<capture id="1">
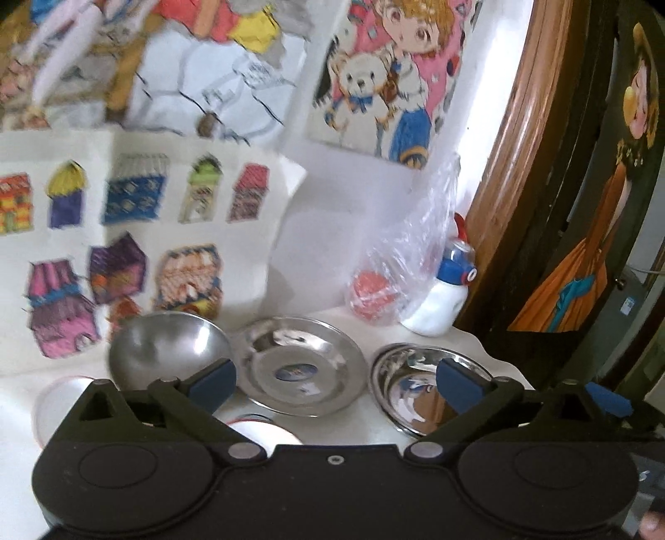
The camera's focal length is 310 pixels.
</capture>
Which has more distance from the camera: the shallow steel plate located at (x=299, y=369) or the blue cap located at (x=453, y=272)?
the blue cap
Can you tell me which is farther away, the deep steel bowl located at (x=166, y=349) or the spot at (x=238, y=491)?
the deep steel bowl located at (x=166, y=349)
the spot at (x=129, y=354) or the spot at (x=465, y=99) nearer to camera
the spot at (x=129, y=354)
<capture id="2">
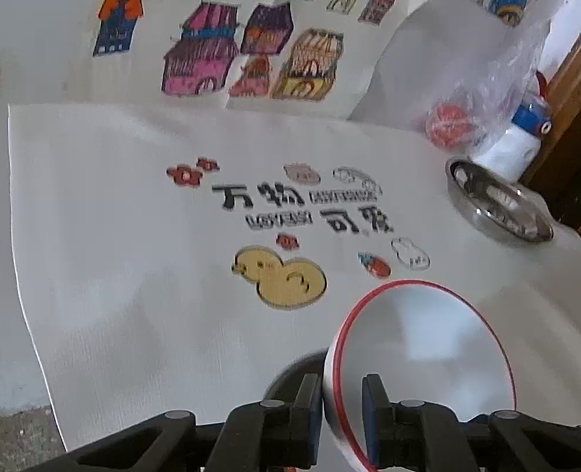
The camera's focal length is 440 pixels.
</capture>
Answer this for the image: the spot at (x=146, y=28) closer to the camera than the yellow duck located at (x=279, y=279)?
no
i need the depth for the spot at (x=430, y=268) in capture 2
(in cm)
39.8 cm
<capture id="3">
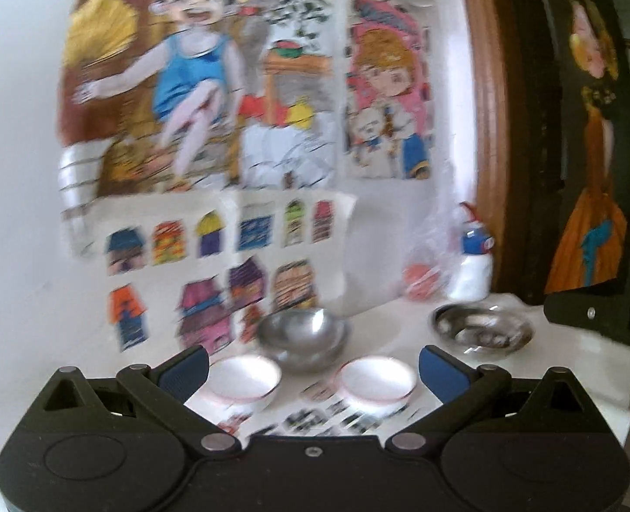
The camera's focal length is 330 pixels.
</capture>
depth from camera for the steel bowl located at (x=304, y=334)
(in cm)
43.4 cm
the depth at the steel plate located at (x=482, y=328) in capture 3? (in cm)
47.3 cm
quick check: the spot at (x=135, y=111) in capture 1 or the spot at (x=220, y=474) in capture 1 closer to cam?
the spot at (x=220, y=474) in capture 1
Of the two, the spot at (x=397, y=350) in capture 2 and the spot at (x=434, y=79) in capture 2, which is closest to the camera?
the spot at (x=397, y=350) in capture 2
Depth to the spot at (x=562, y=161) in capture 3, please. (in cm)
71.1 cm
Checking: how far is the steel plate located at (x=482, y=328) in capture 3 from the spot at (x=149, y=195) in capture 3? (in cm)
51.6 cm
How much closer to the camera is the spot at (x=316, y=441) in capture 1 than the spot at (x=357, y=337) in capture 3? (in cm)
21.9 cm
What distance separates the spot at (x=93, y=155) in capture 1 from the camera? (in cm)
16.7 cm
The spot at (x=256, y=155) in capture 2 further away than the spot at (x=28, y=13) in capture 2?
yes
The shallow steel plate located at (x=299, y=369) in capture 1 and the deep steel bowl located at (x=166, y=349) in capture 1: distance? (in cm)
15.2 cm
